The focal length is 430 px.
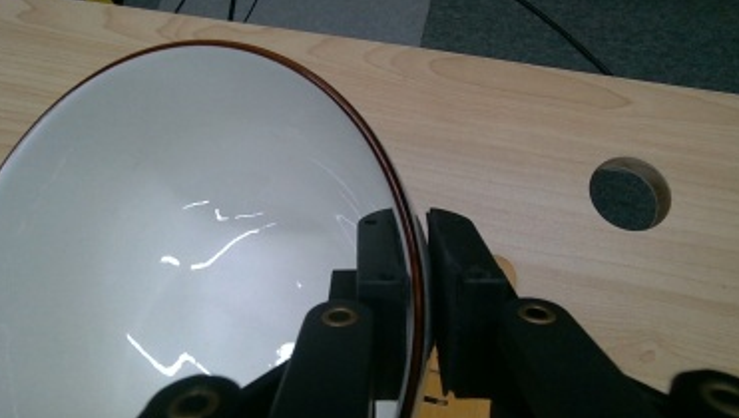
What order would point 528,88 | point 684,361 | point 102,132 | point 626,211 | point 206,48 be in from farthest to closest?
point 528,88 → point 626,211 → point 684,361 → point 102,132 → point 206,48

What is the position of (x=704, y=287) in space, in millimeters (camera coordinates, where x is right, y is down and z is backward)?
(198, 47, -251)

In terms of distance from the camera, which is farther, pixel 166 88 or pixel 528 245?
pixel 528 245

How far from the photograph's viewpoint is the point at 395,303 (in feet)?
0.247

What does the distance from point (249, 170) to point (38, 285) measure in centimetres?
9.5

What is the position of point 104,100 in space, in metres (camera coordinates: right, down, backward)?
(-0.091, -0.037, -0.150)

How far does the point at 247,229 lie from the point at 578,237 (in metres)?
0.201

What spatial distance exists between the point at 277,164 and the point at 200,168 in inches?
1.33

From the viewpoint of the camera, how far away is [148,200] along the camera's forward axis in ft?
0.570

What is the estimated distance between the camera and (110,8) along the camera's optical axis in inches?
13.89

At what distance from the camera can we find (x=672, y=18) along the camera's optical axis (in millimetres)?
1109

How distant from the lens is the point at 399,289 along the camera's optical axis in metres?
0.075

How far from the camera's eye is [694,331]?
0.244m

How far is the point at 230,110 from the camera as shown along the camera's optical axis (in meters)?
0.148

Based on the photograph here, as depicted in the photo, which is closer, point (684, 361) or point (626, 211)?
point (684, 361)

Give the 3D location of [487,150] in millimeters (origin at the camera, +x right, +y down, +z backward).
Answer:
(79, -39, -289)

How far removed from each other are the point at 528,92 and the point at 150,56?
0.246 m

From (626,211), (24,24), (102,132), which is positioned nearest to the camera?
(102,132)

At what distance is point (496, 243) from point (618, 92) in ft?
0.462

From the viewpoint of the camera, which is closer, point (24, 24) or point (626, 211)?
point (626, 211)

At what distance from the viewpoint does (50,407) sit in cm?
16.2

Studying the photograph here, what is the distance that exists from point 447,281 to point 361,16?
48.60 inches

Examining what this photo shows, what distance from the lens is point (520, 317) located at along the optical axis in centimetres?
6.8
